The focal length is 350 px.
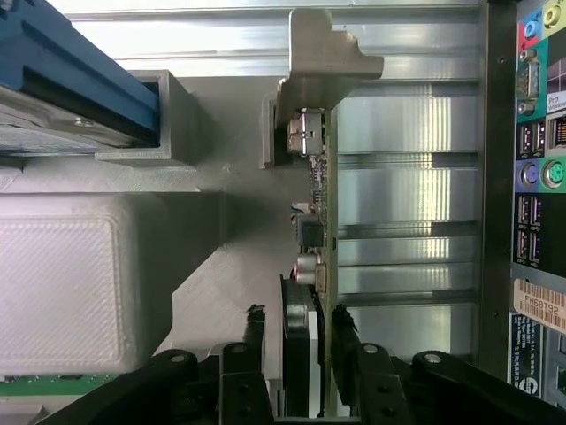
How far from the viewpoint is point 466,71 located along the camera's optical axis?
0.626 feet

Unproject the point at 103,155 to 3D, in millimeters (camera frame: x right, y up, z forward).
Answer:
(-76, 26, 148)

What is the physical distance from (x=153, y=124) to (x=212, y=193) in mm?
47

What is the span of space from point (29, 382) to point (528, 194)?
0.267m

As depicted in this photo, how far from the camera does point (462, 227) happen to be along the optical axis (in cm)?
19.8

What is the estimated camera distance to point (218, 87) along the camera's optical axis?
0.611ft

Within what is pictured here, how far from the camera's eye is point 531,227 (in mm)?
168

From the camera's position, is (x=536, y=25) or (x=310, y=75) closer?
(x=310, y=75)

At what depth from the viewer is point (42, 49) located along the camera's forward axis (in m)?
0.077

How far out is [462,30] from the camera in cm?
18.9

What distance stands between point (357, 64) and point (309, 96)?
2.3cm

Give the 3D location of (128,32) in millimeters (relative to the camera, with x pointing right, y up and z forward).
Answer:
(-84, 101, 189)

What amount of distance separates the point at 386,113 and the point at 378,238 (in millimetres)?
70

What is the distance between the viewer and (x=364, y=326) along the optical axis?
7.98 inches

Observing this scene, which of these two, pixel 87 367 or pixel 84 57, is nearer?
pixel 87 367

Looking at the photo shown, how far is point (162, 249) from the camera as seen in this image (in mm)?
63

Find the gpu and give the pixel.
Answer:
[317,203]

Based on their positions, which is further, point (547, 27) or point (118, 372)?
point (547, 27)
